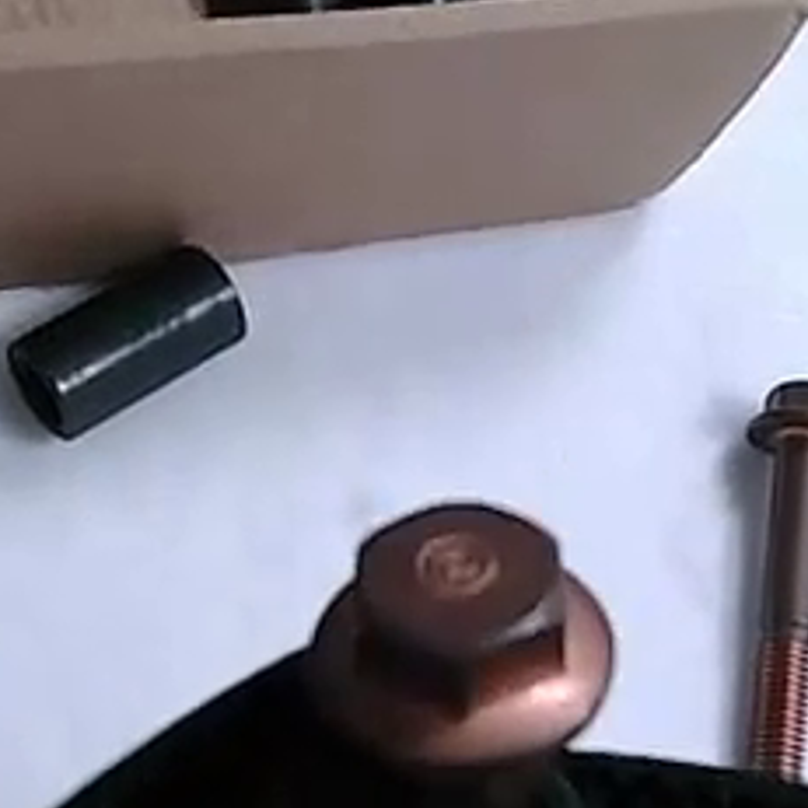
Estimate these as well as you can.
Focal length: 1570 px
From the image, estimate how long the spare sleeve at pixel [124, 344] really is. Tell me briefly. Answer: close to 4 cm
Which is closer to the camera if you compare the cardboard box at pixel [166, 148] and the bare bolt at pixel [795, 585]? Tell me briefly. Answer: I'd say the cardboard box.
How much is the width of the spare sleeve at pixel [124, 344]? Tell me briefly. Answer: About 2 cm.
